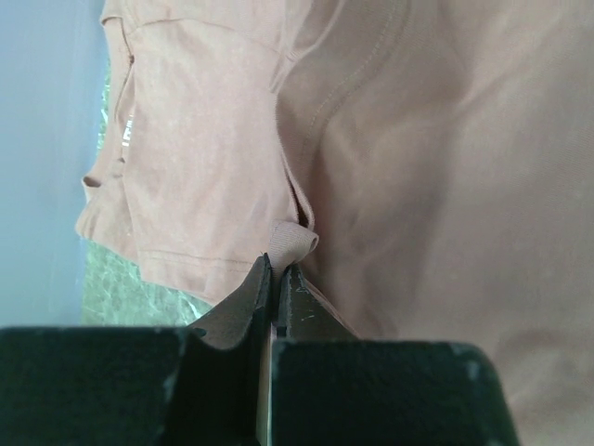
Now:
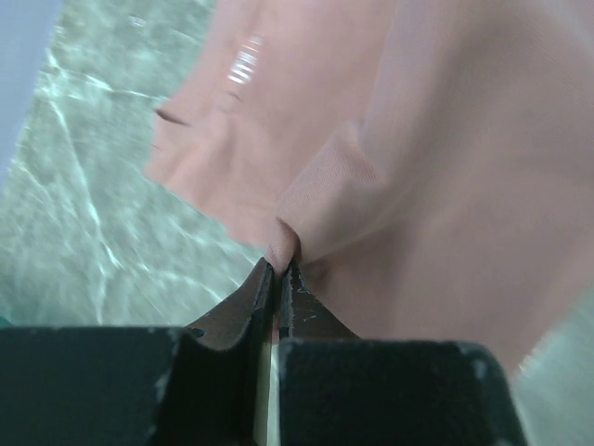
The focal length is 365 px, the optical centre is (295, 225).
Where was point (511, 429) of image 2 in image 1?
on the gripper
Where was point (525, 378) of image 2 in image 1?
out of view
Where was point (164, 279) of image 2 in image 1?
hidden
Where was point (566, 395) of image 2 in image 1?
out of view
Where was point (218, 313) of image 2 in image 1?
on the gripper
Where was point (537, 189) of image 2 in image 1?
out of view
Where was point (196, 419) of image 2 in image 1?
on the gripper
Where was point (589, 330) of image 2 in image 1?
out of view
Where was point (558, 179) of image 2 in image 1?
out of view
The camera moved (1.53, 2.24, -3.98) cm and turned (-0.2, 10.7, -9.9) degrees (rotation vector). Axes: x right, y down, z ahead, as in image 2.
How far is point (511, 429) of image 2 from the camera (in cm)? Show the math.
In image 1: it moves with the camera, so can't triangulate
Depth by eye ~ 3.0 cm
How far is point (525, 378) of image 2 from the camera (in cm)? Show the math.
In image 1: out of view, so can't triangulate
Depth by eye ~ 19.5 cm
